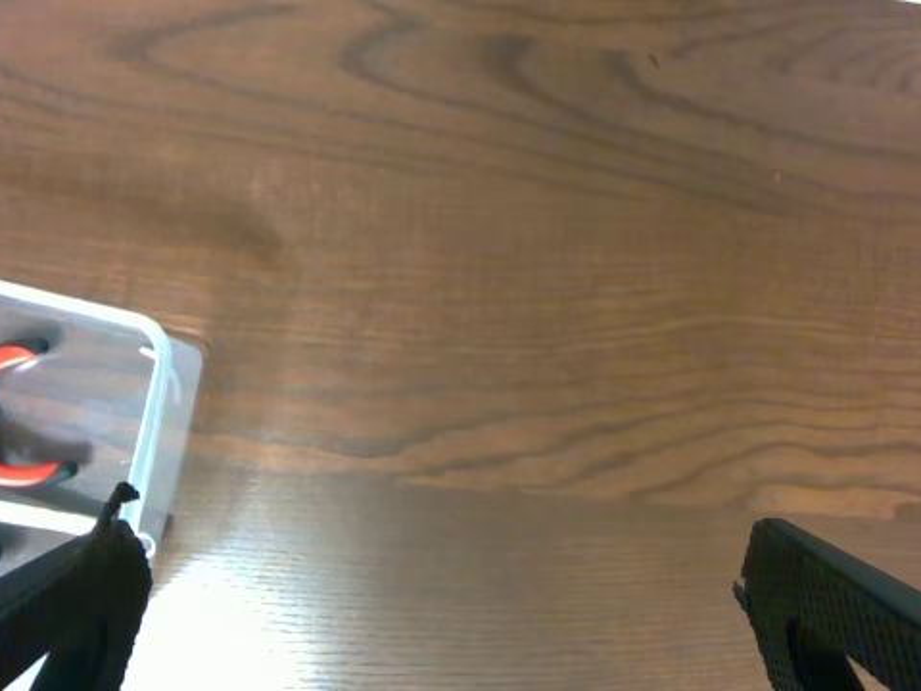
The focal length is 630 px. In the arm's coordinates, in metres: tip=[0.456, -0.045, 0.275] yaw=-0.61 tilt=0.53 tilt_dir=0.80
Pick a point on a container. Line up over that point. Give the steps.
Container: pixel (93, 409)
Spot straight below the gripper: (396, 444)
Error right in the image ≈ -0.178 m
Error up in the image ≈ 0.019 m
Image right, in the arm's axes = (cos(yaw), sin(yaw)) = (cos(-0.61), sin(-0.61)) = (0.820, -0.573)
Image up, in the arm's axes = (-sin(yaw), cos(yaw)) = (0.573, 0.820)
Move = error right * image right + error up * image up = -0.178 * (0.820, -0.573) + 0.019 * (0.573, 0.820) = (-0.135, 0.118) m
New position = tip + move = (0.456, -0.045) + (-0.135, 0.118) = (0.321, 0.073) m
Length of the move = sqrt((-0.135)^2 + 0.118^2) = 0.179 m
Lined up before moving (within 0.02 m)? 0.179 >= 0.02, so no
